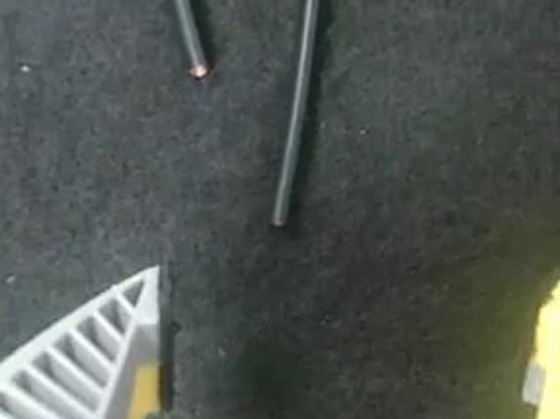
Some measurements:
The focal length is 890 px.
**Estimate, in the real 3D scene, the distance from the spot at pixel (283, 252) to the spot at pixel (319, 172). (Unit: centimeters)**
1.4

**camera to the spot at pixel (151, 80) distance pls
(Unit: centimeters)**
14.7

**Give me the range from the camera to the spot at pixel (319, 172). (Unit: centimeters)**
14.4

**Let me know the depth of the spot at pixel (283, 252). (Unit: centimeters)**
14.4

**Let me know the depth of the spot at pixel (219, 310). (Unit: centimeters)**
14.4

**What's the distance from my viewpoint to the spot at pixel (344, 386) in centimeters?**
14.2

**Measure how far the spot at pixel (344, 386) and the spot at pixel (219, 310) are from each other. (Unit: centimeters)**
2.3

